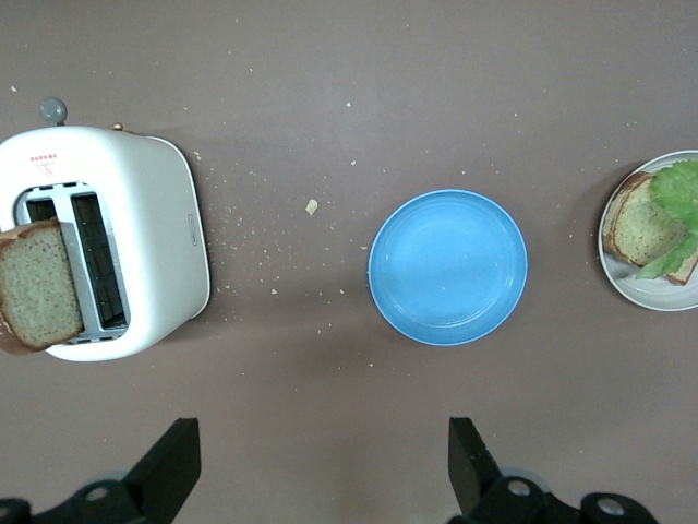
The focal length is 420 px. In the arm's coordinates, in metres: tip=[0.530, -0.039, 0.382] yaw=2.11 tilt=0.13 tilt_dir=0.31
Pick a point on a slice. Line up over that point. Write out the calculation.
Slice: at (39, 310)
Where the gripper would land: (353, 250)
Offset right in the picture ≈ -0.263 m
Offset up in the picture ≈ -0.014 m
Picture right, in the arm's axes = (cos(yaw), sin(yaw)) = (cos(2.11), sin(2.11)) = (-0.513, 0.858)
Picture up, in the arm's axes = (-sin(yaw), cos(yaw)) = (-0.858, -0.513)
Move = offset right × picture right + offset up × picture up = -0.263 × (-0.513, 0.858) + (-0.014) × (-0.858, -0.513) = (0.147, -0.218) m
Goal = tip + move = (0.530, -0.039) + (0.147, -0.218) = (0.677, -0.257) m
Length of the move = √(0.147² + (-0.218)²) = 0.263 m
Already lined up (within 0.02 m)? 0.263 ≥ 0.02, so no
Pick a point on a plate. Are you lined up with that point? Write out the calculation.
Plate: at (447, 261)
Where the gripper would land: (353, 250)
Offset right in the picture ≈ 0.121 m
Offset up in the picture ≈ -0.015 m
Picture right, in the arm's axes = (cos(yaw), sin(yaw)) = (cos(2.11), sin(2.11)) = (-0.513, 0.858)
Picture up, in the arm's axes = (-sin(yaw), cos(yaw)) = (-0.858, -0.513)
Move = offset right × picture right + offset up × picture up = 0.121 × (-0.513, 0.858) + (-0.015) × (-0.858, -0.513) = (-0.049, 0.112) m
Goal = tip + move = (0.530, -0.039) + (-0.049, 0.112) = (0.481, 0.073) m
Length of the move = √((-0.049)² + 0.112²) = 0.122 m
Lined up (within 0.02 m)? 0.122 ≥ 0.02, so no
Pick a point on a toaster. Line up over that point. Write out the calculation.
Toaster: at (117, 188)
Where the gripper would land: (353, 250)
Offset right in the picture ≈ -0.206 m
Offset up in the picture ≈ 0.087 m
Picture right, in the arm's axes = (cos(yaw), sin(yaw)) = (cos(2.11), sin(2.11)) = (-0.513, 0.858)
Picture up, in the arm's axes = (-sin(yaw), cos(yaw)) = (-0.858, -0.513)
Move = offset right × picture right + offset up × picture up = -0.206 × (-0.513, 0.858) + 0.087 × (-0.858, -0.513) = (0.031, -0.221) m
Goal = tip + move = (0.530, -0.039) + (0.031, -0.221) = (0.561, -0.260) m
Length of the move = √(0.031² + (-0.221)²) = 0.223 m
Already lined up (within 0.02 m)? 0.223 ≥ 0.02, so no
